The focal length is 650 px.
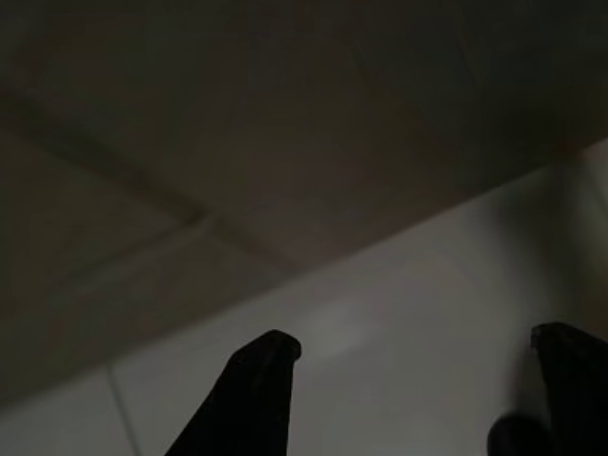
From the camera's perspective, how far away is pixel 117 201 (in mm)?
344

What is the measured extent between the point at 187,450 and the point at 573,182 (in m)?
0.627

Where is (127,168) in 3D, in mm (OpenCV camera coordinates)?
(-82, -28, 315)

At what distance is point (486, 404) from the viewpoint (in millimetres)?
631

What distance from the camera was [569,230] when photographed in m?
0.631

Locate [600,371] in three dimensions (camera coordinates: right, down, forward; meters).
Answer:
(0.042, 0.020, 0.086)

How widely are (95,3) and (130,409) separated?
0.643m

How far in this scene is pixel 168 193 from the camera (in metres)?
0.358

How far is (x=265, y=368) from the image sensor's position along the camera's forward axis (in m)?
0.095

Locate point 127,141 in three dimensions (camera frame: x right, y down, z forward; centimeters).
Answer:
(-7.7, -3.8, 29.3)

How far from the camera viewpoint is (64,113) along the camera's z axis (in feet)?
0.846

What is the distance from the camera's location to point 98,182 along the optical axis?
1.045 ft

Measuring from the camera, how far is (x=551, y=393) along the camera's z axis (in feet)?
0.325

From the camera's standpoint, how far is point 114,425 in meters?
0.791
